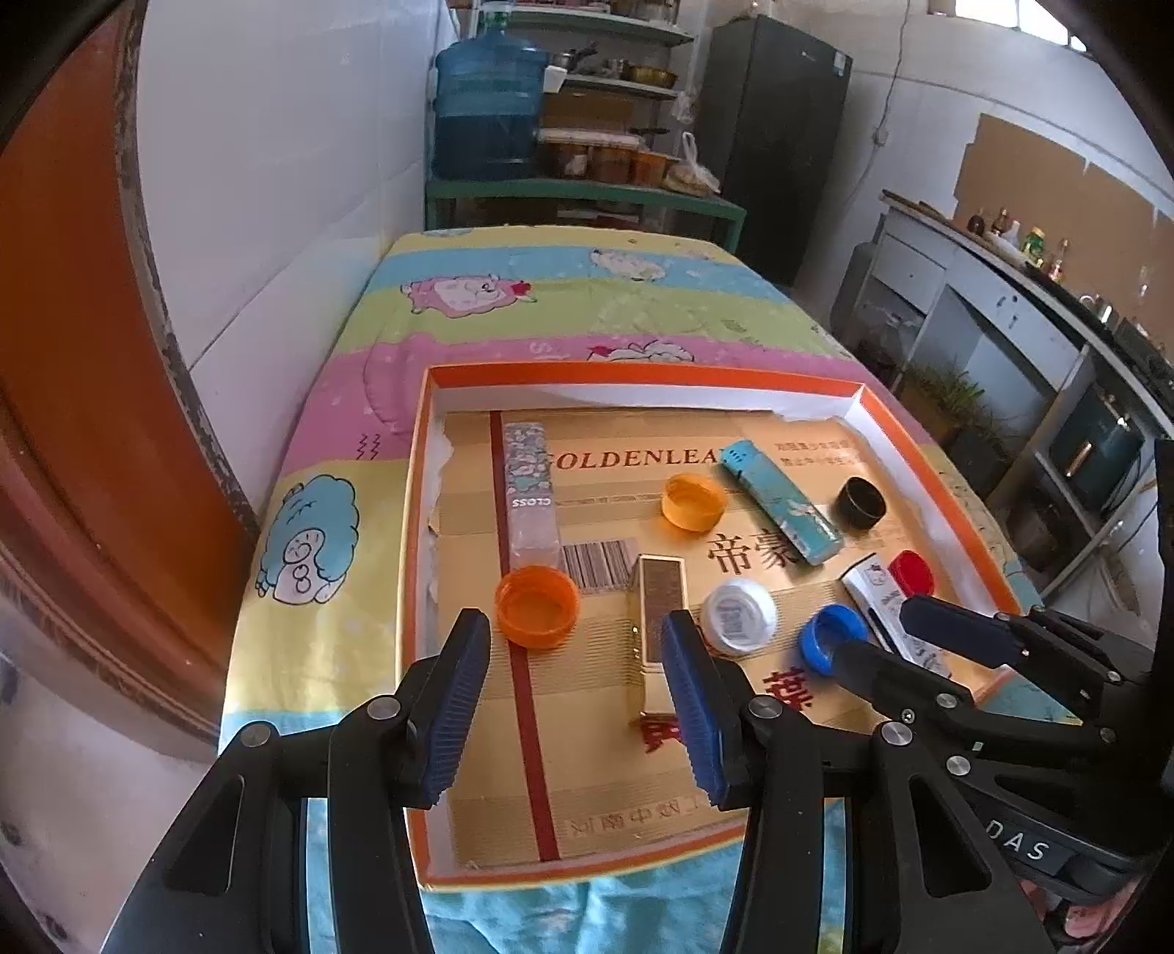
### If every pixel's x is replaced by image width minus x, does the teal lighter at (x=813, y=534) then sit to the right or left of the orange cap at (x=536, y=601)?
left

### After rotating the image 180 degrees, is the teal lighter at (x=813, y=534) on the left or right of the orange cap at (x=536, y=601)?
left

